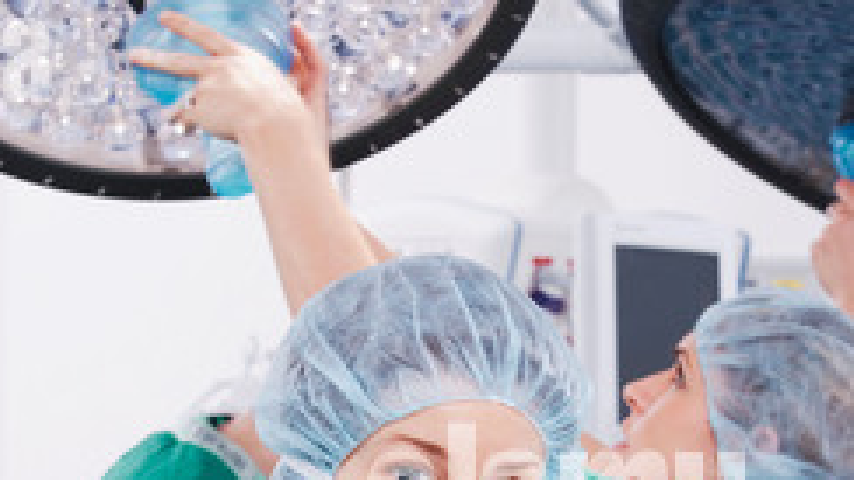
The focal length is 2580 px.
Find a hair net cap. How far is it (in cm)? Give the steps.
Location: (404, 376)
Opposite edges: (260, 436), (554, 327)
Apparent size = sqrt((554 - 260)**2 + (436 - 327)**2) = 314 px
True size ~ 18.7 cm
Distance = focal length * true size / apparent size = 2580 * 18.7 / 314 = 153.6 cm
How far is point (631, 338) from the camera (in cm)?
256.1
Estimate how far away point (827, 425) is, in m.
1.852
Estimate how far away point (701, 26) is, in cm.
186.8
